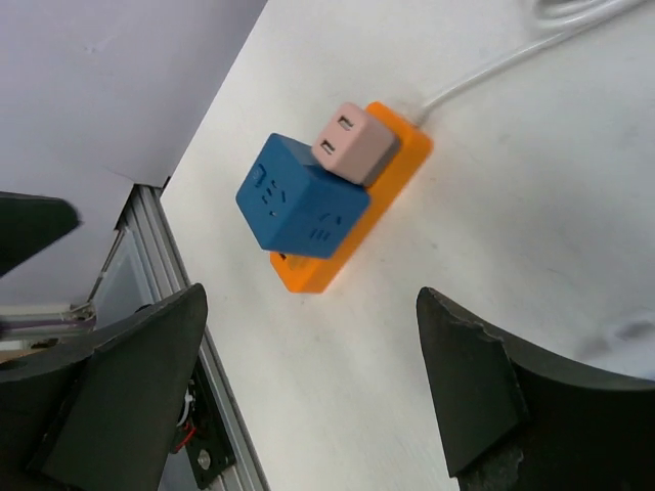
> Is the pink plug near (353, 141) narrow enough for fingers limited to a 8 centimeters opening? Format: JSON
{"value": true}
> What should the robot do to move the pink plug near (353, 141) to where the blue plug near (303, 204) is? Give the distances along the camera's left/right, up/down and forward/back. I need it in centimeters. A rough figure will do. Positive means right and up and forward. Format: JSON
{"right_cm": -3, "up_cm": -4, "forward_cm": 1}
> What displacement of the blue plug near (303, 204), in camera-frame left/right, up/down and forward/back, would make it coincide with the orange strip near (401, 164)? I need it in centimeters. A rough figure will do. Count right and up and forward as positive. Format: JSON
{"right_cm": 7, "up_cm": 3, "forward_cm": 3}
